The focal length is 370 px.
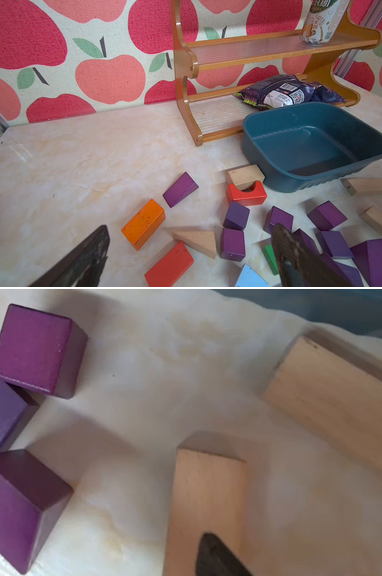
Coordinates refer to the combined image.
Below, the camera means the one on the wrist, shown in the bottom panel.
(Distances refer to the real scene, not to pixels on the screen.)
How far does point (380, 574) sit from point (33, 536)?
0.403 feet

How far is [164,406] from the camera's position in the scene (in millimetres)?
163

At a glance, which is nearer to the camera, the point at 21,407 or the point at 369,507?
the point at 21,407

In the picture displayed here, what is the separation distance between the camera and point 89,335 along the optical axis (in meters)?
0.161

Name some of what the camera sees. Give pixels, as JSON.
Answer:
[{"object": "plain wood block", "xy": [199, 531]}]

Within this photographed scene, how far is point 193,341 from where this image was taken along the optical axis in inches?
6.43

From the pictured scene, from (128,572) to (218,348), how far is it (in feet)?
0.307

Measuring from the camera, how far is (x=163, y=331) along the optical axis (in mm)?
163

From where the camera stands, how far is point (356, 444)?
0.507 ft

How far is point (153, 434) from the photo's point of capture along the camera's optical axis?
0.163 metres

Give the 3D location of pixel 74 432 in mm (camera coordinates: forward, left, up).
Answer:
(162, 51, -1)

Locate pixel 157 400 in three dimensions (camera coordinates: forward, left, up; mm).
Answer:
(163, 15, 13)

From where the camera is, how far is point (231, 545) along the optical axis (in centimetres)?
15.1

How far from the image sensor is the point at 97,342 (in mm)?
161

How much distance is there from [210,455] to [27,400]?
0.077 metres

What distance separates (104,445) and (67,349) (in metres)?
0.044

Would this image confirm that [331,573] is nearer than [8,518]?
No
